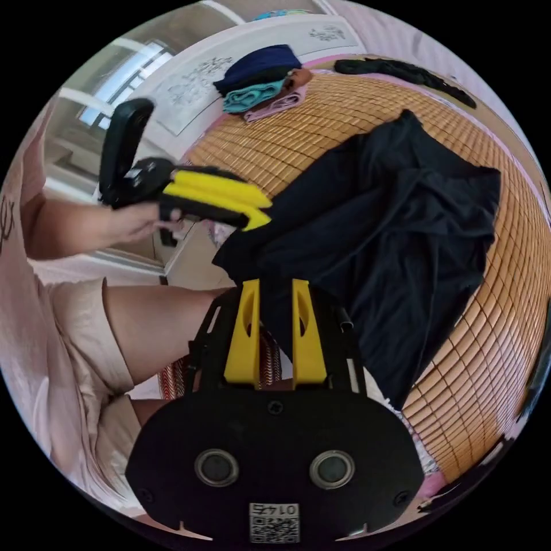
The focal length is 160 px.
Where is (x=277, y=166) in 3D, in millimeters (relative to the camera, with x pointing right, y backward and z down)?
(4, -372, -302)

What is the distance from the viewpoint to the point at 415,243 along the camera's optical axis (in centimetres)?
20.5

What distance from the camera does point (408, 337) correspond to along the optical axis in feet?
0.64

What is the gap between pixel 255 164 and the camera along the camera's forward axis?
0.41 meters

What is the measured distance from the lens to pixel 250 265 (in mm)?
342

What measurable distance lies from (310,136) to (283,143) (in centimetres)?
8.4

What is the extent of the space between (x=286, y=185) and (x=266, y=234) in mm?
138

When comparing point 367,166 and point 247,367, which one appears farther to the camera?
point 367,166

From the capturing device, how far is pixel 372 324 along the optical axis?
0.22 m

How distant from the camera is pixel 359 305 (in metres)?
0.24

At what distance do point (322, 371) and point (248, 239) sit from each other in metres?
0.33

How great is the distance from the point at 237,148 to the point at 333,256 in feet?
1.82

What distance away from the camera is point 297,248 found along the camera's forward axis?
294 mm

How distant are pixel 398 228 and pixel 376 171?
0.401 feet

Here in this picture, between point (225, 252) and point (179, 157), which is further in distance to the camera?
point (179, 157)

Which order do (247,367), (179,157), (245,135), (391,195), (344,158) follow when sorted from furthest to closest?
(179,157)
(245,135)
(344,158)
(391,195)
(247,367)

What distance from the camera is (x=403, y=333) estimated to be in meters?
0.20

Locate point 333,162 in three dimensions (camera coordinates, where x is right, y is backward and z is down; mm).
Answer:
(130, -295, -265)

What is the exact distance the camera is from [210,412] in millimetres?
40

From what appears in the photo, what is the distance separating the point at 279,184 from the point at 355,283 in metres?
0.29

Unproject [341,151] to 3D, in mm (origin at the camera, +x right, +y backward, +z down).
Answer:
(155, -289, -299)

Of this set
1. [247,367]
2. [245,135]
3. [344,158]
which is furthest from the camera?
[245,135]

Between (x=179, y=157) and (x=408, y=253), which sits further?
(x=179, y=157)
